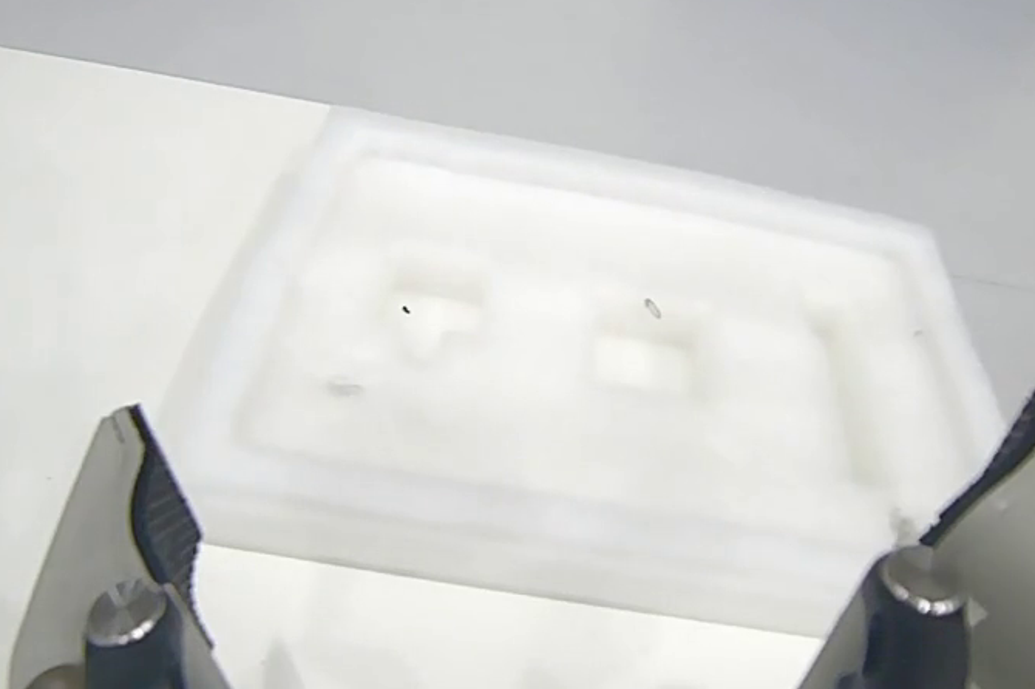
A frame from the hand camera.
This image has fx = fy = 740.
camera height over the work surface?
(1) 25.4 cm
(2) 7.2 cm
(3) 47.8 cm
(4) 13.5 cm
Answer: 1
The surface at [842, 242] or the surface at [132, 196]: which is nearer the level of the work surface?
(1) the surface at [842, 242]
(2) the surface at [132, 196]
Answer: 2
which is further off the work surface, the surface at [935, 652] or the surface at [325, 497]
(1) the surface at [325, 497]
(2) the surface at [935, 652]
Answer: 2
